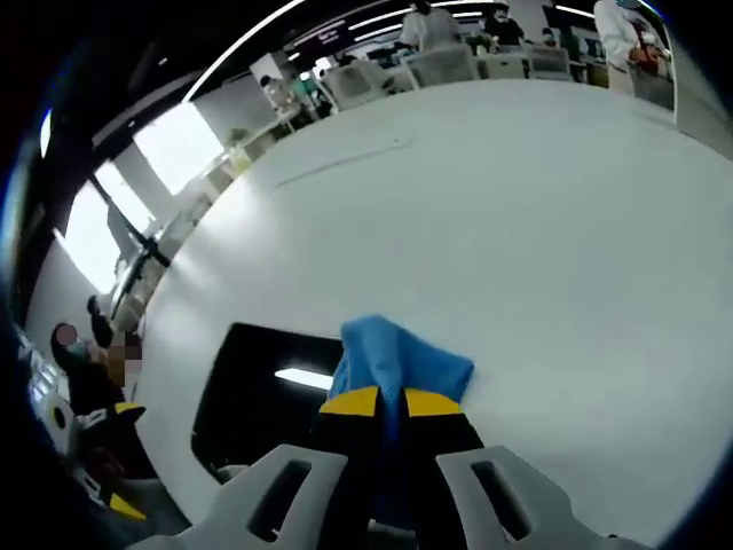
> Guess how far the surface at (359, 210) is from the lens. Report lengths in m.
0.269 meters
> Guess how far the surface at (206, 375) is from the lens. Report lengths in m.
0.203 meters
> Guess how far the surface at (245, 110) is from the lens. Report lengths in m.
3.799 meters
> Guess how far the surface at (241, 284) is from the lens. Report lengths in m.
0.274 meters
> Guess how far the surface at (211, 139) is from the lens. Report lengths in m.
3.413 meters
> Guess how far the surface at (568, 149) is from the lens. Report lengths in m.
0.213 meters
